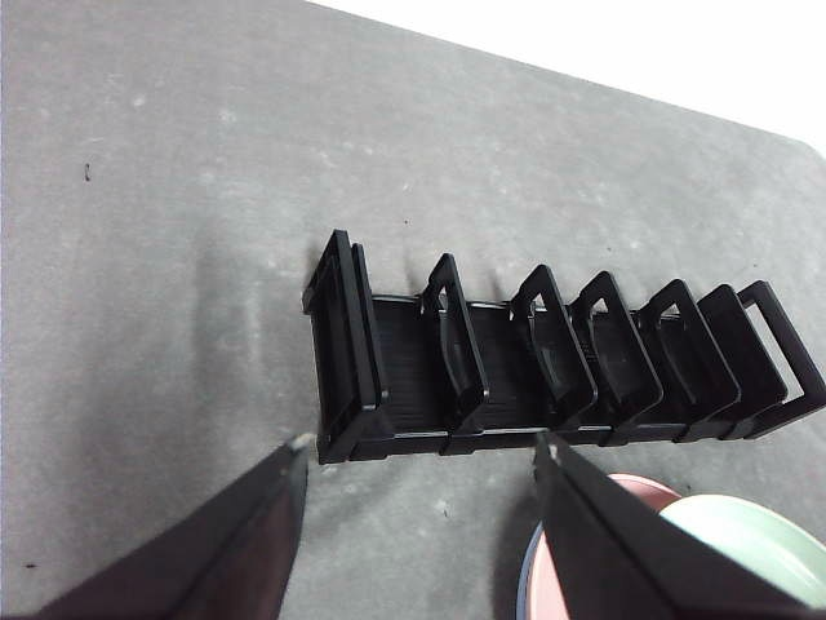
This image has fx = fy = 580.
What is the forward (approach-axis) distance from the jaw tips to the black dish rack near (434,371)? No need to be exact. Say it as you would aloud.
=> two hundred seventy-five millimetres
How far does the arm still need to advance before the fingertips are even with the pink plate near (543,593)? No need to be exact. Say it as you would aloud.
=> one hundred seventy-two millimetres
Lining up with the pink plate — what's the left/right and up/down move for the gripper? No need to be exact. Say it as you would aloud.
=> seventy-three millimetres to the right, two hundred eighteen millimetres down
Exercise: find the lateral displacement from the fingertips to the black dish rack. No need to be exact. Say it as you would aloud.
=> seven millimetres to the right
